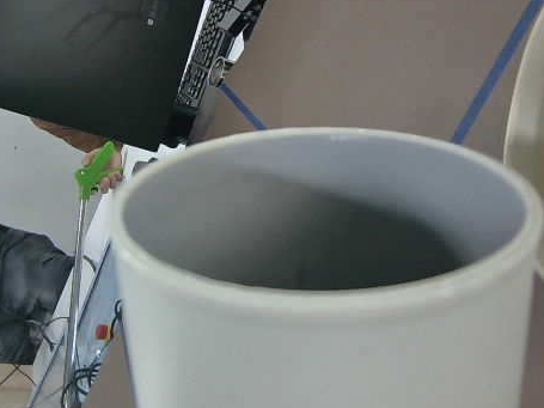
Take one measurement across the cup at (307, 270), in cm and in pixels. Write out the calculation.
Real span ≈ 7.7 cm
Edge pixels: (118, 270), (532, 270)
Apparent span = 532 - 118 = 414 px
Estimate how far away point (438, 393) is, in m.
0.083
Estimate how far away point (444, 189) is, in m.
0.137
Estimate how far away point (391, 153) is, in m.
0.142
